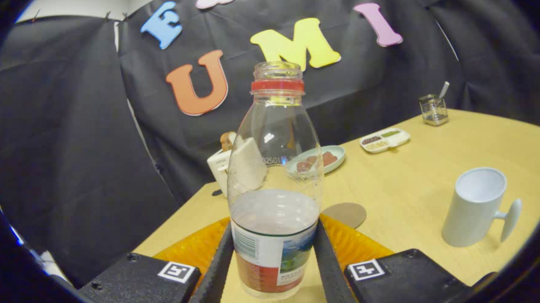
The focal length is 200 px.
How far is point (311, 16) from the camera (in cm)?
76.9
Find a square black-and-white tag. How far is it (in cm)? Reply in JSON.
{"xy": [175, 272], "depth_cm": 6.1}
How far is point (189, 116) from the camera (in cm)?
88.5
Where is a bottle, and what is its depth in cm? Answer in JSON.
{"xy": [275, 164], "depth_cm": 10.1}
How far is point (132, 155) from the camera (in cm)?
81.1
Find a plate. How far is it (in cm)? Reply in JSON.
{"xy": [332, 149], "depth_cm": 67.3}
